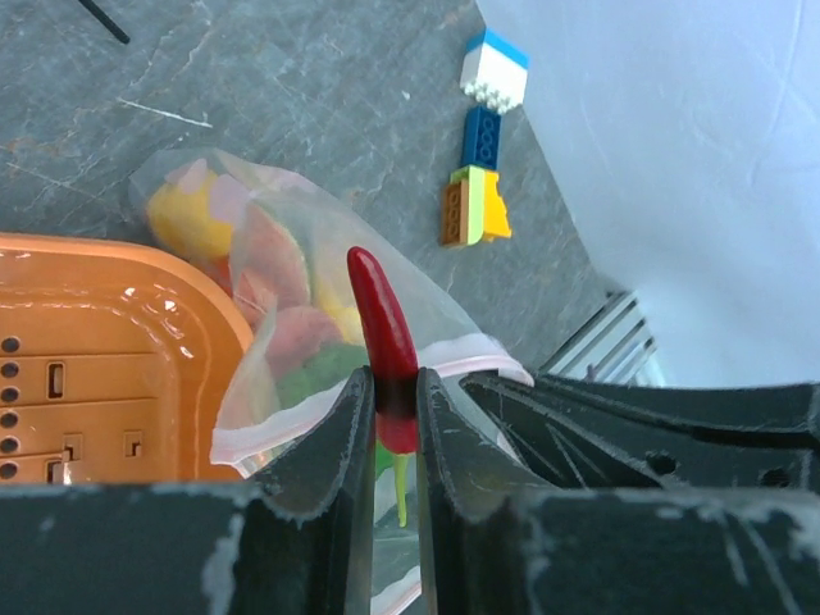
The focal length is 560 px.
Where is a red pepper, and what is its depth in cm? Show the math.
Pixel: (392, 355)
Edge pixels: (367, 352), (413, 344)
Size in pixels = √((413 - 367)² + (352 - 344)²) = 47 px
True size ≈ 1.1 cm
Distance = focal length · true size / size in pixels = 560 · 1.1 / 47 = 13.1 cm
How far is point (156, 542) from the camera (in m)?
0.032
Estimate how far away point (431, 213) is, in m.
0.557
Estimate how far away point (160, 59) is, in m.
0.427
